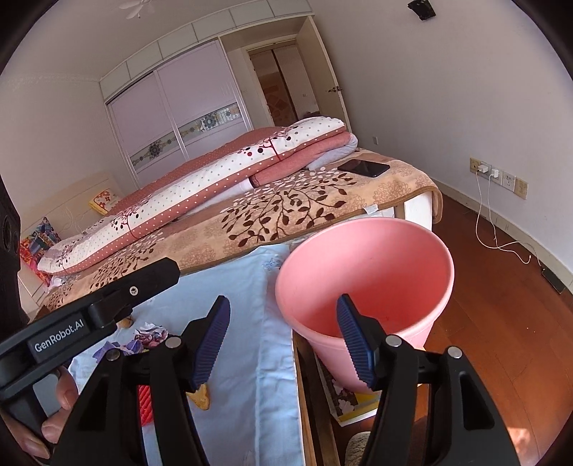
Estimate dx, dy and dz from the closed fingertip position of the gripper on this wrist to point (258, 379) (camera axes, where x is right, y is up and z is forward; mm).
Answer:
(-27, -101, 63)

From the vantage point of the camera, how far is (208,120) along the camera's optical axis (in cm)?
223.4

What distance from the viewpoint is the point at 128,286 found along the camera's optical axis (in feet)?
0.31

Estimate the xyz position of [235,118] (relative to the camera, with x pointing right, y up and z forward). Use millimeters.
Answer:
(-579, 1474, 2261)

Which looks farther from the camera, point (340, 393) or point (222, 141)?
point (222, 141)

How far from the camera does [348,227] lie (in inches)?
13.32

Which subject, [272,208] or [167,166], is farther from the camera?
[167,166]

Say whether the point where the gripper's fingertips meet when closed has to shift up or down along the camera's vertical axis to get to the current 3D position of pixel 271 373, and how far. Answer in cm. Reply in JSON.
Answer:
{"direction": "down", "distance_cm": 9.8}

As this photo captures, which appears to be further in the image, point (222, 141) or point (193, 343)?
point (222, 141)

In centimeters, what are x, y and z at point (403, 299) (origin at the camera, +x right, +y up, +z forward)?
(19.7, -9.4, 32.2)

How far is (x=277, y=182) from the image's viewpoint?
2.284 ft

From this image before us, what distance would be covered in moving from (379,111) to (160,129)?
2501 mm

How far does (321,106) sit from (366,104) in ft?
4.25

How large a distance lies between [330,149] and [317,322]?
561mm

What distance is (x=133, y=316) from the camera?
362 millimetres

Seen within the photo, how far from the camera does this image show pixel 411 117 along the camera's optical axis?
4.083ft

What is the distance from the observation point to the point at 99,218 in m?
1.52

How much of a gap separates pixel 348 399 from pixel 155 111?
3.13 m

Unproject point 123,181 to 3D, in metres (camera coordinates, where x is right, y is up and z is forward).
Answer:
(-2.017, 0.782, 2.148)

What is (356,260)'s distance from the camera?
354 millimetres

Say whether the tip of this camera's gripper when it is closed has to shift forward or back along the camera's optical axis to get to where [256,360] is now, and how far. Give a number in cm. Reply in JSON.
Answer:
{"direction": "forward", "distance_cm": 8.4}

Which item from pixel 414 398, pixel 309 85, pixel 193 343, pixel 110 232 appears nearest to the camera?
pixel 414 398

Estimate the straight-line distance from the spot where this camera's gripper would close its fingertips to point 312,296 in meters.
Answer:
0.20

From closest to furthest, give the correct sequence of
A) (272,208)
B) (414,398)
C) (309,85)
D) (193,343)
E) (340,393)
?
(414,398), (193,343), (340,393), (272,208), (309,85)

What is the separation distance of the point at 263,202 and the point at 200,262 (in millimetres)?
226

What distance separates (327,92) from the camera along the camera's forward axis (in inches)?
91.59

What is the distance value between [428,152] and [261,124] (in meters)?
2.23
